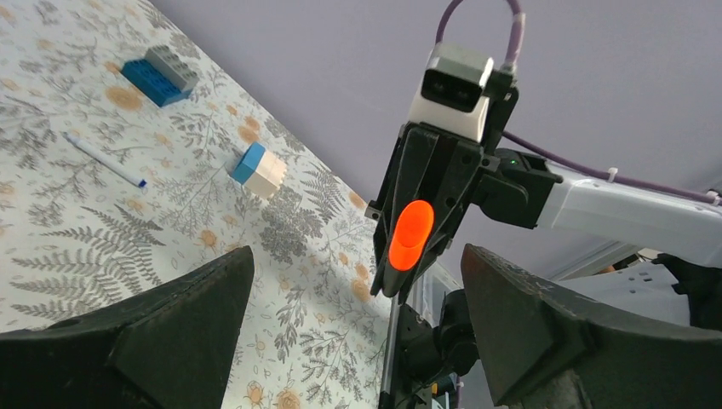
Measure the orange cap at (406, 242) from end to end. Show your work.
Actual size ≈ 3.8 cm
Edge pixels: (396, 268), (424, 201)
Size in pixels = √((424 - 396)² + (268 - 201)²) = 73 px
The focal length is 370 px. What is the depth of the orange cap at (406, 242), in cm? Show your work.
Depth = focal length · actual size / size in pixels = 370 · 3.8 / 73 = 19.3 cm
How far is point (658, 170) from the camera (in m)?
0.662
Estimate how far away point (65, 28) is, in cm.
45.0
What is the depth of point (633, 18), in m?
0.558
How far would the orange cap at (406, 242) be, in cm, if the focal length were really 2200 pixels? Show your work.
Depth = focal length · actual size / size in pixels = 2200 · 3.8 / 73 = 114.5 cm
